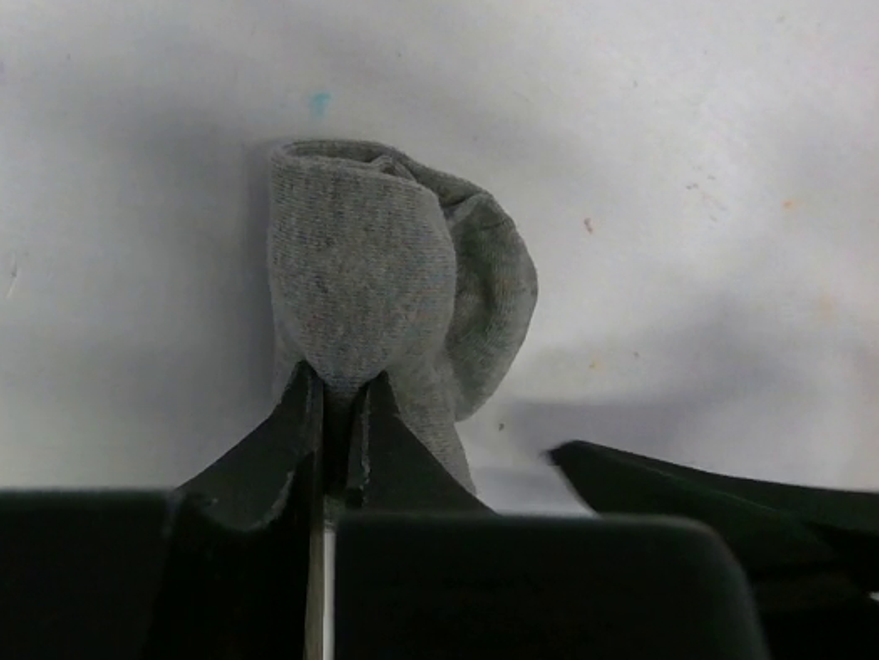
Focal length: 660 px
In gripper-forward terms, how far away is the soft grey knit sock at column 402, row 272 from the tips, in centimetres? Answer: about 1.2 cm
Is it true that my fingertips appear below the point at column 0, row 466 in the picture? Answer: no
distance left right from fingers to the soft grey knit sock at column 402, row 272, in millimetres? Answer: right: 11 mm
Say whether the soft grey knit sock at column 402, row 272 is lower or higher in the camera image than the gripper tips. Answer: higher
